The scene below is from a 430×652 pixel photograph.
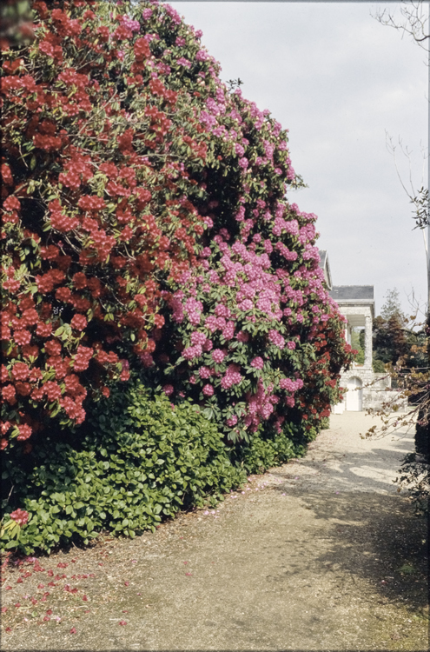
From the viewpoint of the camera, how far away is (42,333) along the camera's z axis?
15.1ft

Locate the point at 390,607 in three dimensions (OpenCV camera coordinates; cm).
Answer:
(149, 238, 458)

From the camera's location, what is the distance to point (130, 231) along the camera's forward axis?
15.6 feet

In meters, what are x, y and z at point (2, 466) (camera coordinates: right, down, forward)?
(-2.15, 1.42, 5.47)

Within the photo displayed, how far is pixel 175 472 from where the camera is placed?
21.9 feet

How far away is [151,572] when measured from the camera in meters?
5.38

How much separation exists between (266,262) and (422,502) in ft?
15.8

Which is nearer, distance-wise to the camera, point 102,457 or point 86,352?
point 86,352

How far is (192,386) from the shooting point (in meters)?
7.86

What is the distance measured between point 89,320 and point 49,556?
2601mm

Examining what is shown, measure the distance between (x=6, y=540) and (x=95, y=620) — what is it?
154 cm

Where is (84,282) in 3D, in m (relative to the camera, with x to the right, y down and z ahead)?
(-1.13, -0.38, 4.71)

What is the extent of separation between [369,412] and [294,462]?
616cm

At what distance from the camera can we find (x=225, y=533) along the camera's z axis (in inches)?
262

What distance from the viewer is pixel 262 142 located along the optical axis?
29.0ft

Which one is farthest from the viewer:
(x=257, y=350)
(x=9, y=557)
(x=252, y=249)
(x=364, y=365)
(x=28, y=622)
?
(x=364, y=365)

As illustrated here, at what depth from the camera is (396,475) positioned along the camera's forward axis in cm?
1045

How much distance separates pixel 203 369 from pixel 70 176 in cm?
362

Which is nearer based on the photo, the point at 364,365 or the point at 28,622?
the point at 28,622

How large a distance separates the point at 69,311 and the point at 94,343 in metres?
0.41

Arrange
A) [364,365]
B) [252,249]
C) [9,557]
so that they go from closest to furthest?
[9,557] → [252,249] → [364,365]

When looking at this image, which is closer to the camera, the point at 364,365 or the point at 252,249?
the point at 252,249

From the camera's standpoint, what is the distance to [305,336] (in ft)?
34.2
